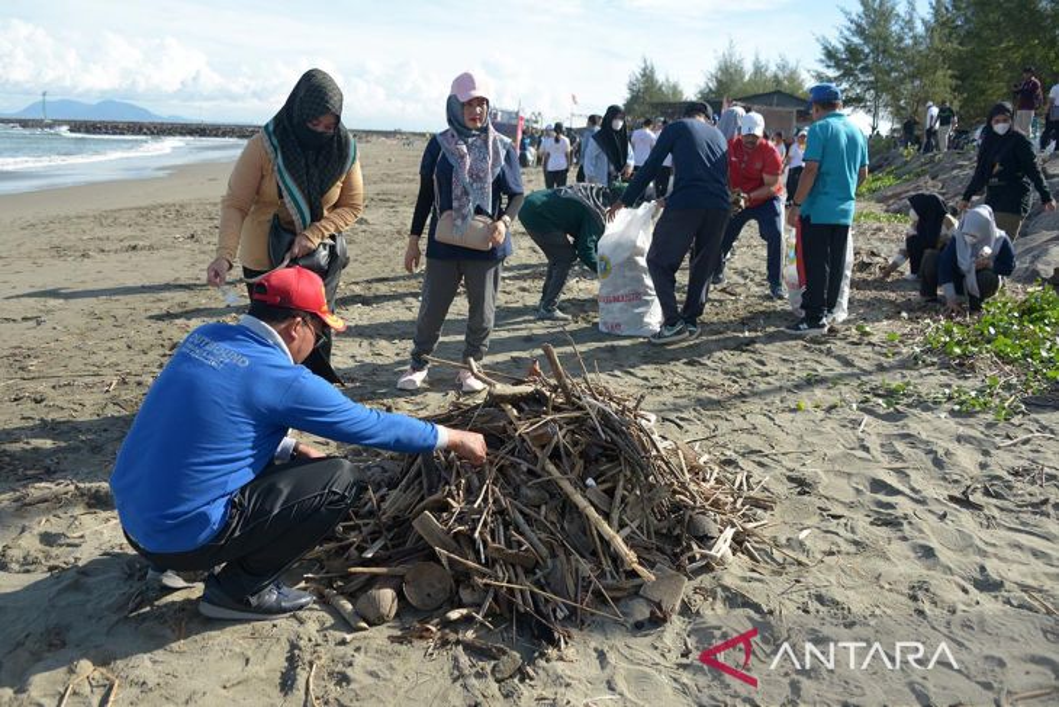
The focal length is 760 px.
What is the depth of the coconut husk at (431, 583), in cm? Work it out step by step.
Endpoints: (401, 586), (453, 586)
Physical size ≈ 20.6 cm
Size in the image = 453 - 401 = 52 px
Distance from the camera = focal length × physical size / size in the image = 760 × 20.6 / 52 = 301.1 cm
